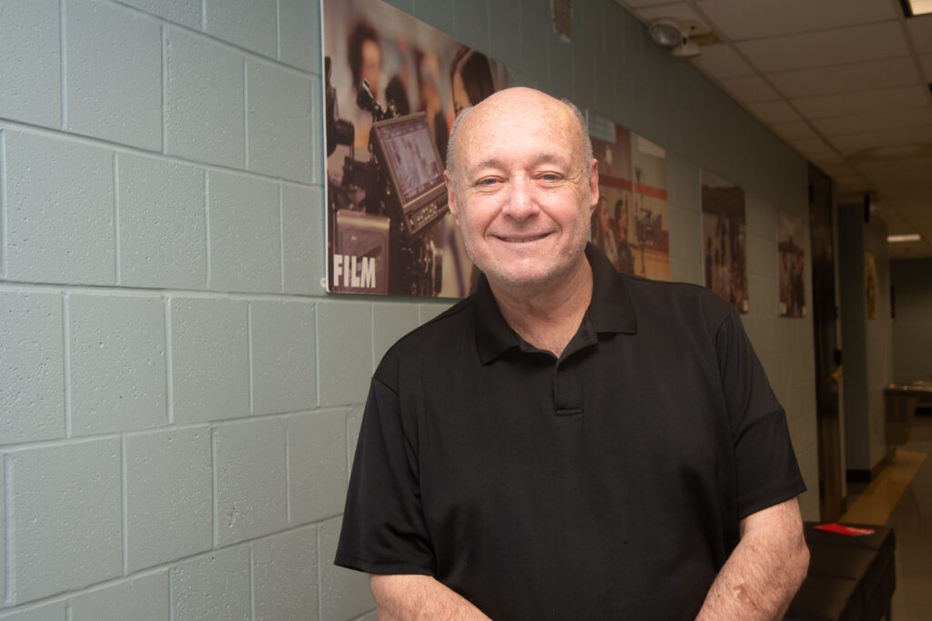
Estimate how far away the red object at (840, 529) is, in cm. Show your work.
Endpoints: (815, 525), (873, 534)
True size ≈ 26.1 cm
Size in the image = √((873 − 815)² + (534 − 525)²) = 59 px
Focal length ≈ 840 px
Depth = focal length × true size / size in the image = 840 × 26.1 / 59 = 371.6 cm
